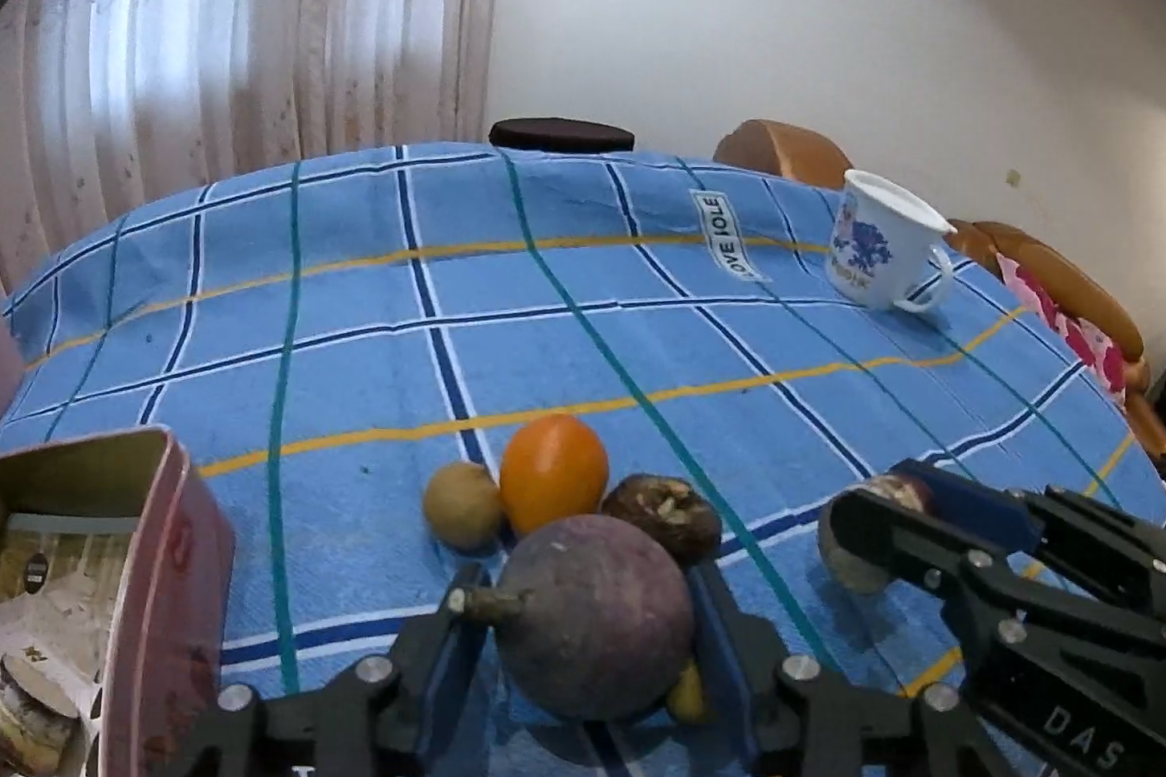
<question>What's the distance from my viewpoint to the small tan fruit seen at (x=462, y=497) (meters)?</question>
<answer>0.14</answer>
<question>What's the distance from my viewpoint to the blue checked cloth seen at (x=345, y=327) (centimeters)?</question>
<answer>23</answer>
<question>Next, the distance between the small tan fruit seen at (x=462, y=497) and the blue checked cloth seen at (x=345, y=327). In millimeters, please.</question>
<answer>145</answer>
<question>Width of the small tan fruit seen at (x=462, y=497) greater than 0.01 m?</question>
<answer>yes</answer>
